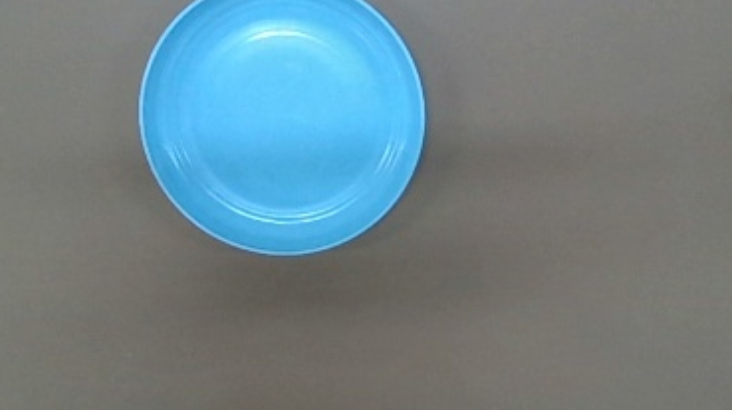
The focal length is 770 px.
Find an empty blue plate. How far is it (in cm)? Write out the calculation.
Location: (282, 113)
Edges: (137, 114), (425, 114)
Size in pixels = 425 - 137 = 288 px
True size ≈ 19.8 cm
Distance from the camera = focal length · true size / size in pixels = 770 · 19.8 / 288 = 52.9 cm
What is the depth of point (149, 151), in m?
0.53
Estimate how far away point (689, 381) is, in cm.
59.9
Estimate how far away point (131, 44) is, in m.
0.54
